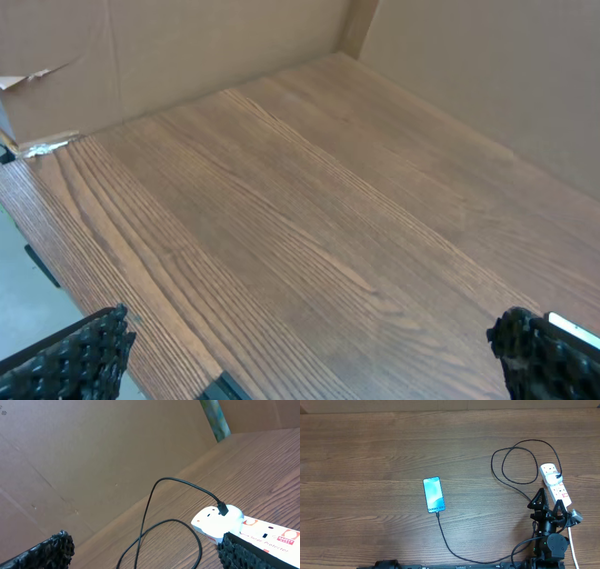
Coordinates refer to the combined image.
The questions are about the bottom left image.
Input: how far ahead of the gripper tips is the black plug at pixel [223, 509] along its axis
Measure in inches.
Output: Approx. 5.6 in.
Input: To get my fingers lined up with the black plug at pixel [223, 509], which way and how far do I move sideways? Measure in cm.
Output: Right by 12.5 cm.
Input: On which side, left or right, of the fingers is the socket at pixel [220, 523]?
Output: Right.
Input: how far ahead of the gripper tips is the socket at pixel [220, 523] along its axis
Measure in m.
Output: Approx. 0.137 m.
